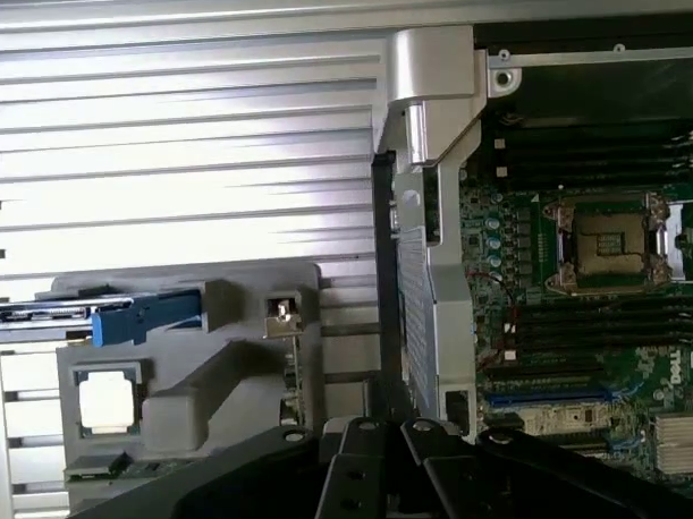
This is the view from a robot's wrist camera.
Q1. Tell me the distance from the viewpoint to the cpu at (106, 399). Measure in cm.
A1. About 34.2 centimetres.

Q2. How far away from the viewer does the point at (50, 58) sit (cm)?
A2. About 35.8 centimetres.

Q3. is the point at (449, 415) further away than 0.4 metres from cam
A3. No.

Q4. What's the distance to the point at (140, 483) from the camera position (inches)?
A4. About 13.5 inches.

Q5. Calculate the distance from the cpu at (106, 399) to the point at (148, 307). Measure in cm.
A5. About 15.2 centimetres.

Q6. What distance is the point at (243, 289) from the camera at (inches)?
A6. About 14.1 inches.

